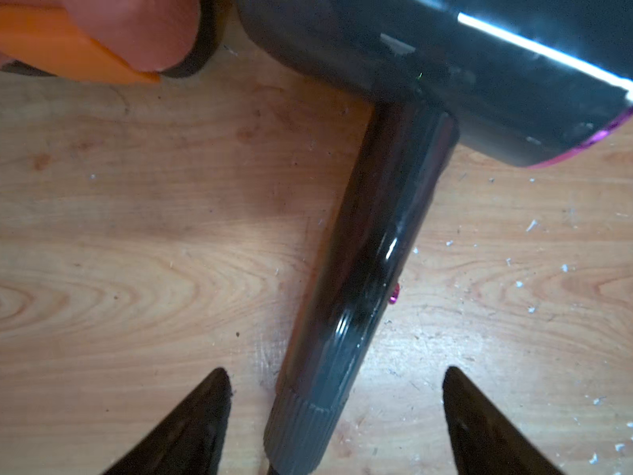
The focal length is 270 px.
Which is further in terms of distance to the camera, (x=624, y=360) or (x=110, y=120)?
(x=624, y=360)

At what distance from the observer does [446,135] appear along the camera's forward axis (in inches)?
3.55

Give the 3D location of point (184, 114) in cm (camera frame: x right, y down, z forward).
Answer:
(-6.3, -5.5, 13.1)

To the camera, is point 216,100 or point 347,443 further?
point 347,443

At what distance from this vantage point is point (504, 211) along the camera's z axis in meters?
0.14

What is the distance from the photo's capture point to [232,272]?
159 millimetres

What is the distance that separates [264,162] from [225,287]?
72 millimetres

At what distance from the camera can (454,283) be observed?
0.486 feet

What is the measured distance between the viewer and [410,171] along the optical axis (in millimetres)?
94

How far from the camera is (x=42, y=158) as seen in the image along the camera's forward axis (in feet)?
0.35

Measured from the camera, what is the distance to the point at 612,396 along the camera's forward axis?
15.9 cm

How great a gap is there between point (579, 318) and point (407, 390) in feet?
0.36

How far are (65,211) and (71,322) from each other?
0.05m

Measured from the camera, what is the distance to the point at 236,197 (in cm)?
15.1

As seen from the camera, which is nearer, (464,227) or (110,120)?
(110,120)

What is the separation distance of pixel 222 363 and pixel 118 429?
0.07 m

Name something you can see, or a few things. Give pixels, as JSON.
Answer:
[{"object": "dark hair dryer", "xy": [378, 247]}]

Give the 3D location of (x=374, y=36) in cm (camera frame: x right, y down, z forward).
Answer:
(1.7, -5.4, 7.3)
